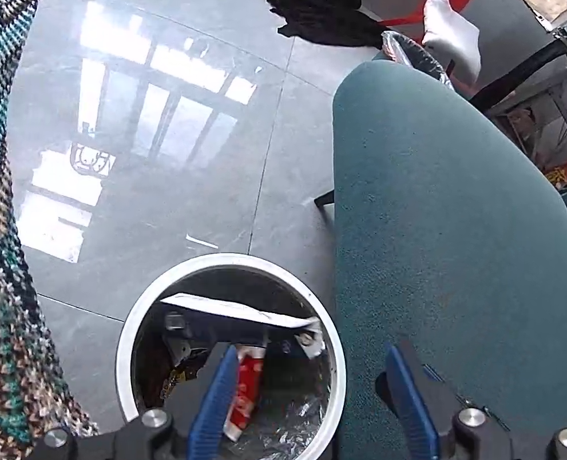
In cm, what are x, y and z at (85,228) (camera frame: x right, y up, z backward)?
(-35.1, 0.8, -55.3)

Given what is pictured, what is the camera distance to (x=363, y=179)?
45.8 centimetres

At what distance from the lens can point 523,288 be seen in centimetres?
43.3

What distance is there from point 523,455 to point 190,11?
1.186 meters

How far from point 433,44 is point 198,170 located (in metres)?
1.177

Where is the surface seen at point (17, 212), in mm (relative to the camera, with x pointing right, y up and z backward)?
(-473, 42, -492)

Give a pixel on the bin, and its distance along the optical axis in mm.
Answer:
(135, 331), 286 mm

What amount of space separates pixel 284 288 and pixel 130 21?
877mm

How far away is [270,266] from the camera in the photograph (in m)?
0.386

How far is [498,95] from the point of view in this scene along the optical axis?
1.529 m

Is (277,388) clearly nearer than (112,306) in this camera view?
Yes

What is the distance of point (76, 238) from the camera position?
0.539 metres

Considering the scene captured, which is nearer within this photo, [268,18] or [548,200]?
[548,200]

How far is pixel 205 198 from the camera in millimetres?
702

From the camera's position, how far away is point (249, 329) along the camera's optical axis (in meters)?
0.371

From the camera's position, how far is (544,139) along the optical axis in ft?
5.540

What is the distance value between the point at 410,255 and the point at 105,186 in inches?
21.36

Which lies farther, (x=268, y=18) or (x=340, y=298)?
(x=268, y=18)
